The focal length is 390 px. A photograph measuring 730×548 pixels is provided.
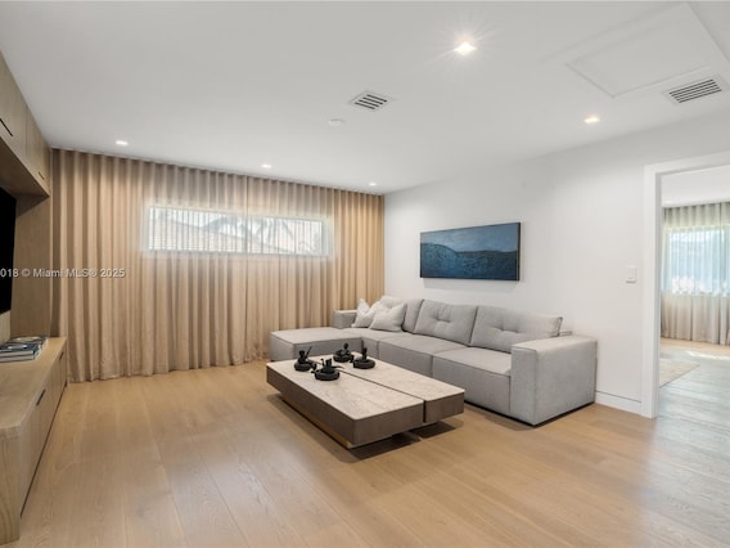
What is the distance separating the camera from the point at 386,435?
8.07ft

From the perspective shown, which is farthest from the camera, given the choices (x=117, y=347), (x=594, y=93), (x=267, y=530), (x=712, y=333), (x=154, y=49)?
(x=712, y=333)

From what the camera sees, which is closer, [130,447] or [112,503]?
[112,503]

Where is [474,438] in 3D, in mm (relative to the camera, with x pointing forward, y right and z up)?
(2801, 804, -1197)

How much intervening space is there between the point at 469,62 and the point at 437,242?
3.10m

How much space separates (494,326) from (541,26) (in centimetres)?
287

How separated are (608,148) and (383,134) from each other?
2.05 meters

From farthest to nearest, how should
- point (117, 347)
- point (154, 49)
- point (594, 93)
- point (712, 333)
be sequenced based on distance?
point (712, 333), point (117, 347), point (594, 93), point (154, 49)

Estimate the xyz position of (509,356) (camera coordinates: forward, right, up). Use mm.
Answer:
(3666, 1386, -794)

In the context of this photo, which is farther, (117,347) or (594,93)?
(117,347)

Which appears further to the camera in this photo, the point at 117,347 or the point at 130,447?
the point at 117,347

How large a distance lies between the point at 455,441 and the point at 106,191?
13.9 ft

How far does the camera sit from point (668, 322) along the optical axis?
709cm

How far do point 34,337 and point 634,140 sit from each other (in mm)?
5535

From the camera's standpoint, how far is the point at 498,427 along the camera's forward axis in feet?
9.82

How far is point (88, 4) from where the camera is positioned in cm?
178

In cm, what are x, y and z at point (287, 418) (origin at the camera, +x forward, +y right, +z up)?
(314, -63, -117)

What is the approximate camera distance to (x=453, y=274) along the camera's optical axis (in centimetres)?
495

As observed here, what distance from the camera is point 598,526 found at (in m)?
1.82

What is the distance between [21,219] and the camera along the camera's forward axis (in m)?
3.58

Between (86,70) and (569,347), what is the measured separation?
4004 millimetres

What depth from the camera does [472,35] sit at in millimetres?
1960

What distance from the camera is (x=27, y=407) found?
2.00m
